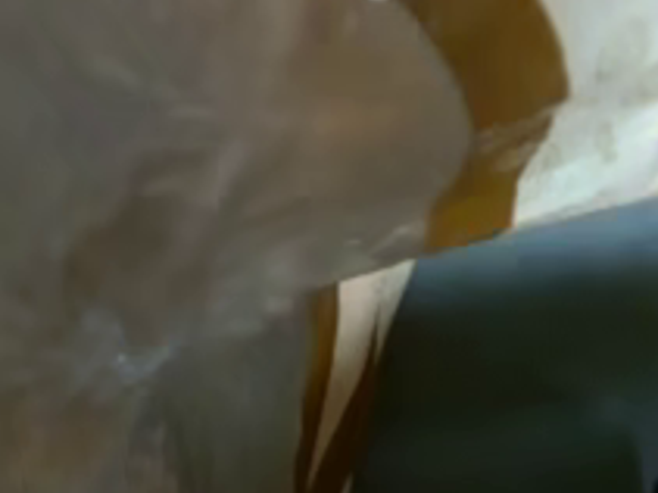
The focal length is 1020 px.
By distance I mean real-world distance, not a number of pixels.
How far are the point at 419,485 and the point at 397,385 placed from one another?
1.1 cm

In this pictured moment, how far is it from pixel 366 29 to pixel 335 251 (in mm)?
19

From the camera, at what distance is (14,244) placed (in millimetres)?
80

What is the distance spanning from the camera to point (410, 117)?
8.7cm

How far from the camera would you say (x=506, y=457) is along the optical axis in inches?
4.14

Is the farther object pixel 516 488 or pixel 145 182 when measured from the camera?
pixel 516 488

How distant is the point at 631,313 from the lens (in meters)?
0.10

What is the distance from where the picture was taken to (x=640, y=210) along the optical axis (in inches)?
3.95

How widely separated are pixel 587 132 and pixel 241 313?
34 mm

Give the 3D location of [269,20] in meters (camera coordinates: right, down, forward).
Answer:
(-0.005, -0.019, 0.082)

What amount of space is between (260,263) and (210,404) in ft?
0.04

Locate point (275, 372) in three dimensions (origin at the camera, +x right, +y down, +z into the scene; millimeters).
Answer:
(-5, 11, 88)

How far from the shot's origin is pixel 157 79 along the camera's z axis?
8.1 centimetres

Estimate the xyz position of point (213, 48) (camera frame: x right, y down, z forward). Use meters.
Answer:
(-0.010, -0.016, 0.081)

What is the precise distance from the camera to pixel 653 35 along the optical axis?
86 mm

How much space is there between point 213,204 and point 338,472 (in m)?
0.03

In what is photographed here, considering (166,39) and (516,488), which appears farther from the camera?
(516,488)

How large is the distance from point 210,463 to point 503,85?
4.0 cm

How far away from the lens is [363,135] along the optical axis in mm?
86

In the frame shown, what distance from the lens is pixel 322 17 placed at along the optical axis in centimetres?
8.3
